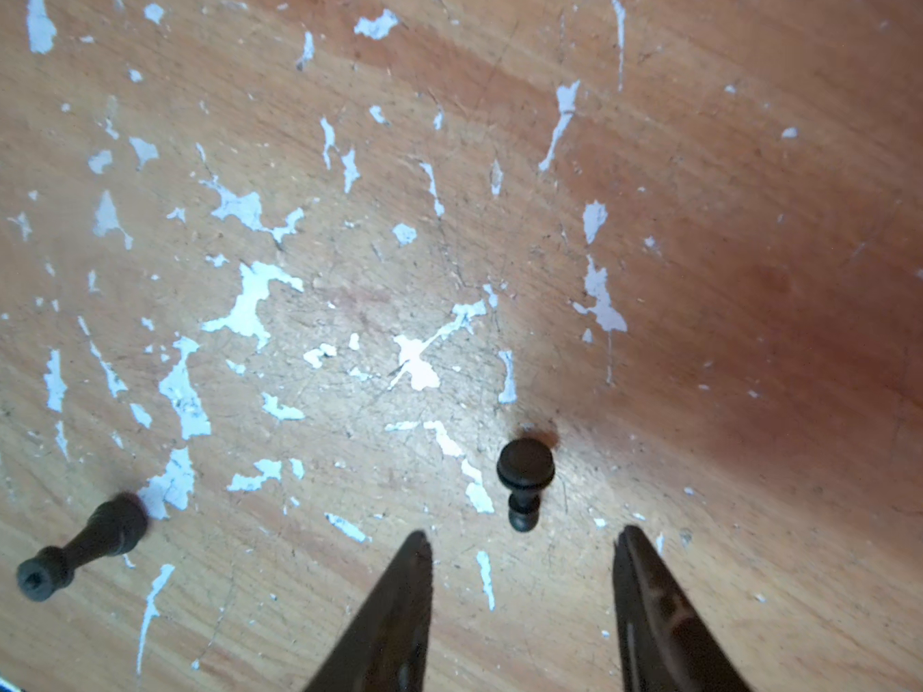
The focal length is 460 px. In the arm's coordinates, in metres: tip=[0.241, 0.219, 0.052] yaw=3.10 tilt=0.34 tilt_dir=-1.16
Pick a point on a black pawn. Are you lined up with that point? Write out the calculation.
Black pawn: pixel (524, 466)
Spot straight below the gripper: (543, 485)
Offset right in the image ≈ -0.005 m
Offset up in the image ≈ 0.004 m
Image right, in the arm's axes = (cos(yaw), sin(yaw)) = (cos(3.10), sin(3.10)) = (-0.999, 0.042)
Image up, in the arm's axes = (-sin(yaw), cos(yaw)) = (-0.042, -0.999)
Move = offset right * image right + offset up * image up = -0.005 * (-0.999, 0.042) + 0.004 * (-0.042, -0.999) = (0.005, -0.004) m
Target = tip + move = (0.241, 0.219) + (0.005, -0.004) = (0.246, 0.215) m
Length of the move = sqrt(0.005^2 + (-0.004)^2) = 0.006 m
Lined up (within 0.02 m)? 0.006 < 0.02, so yes
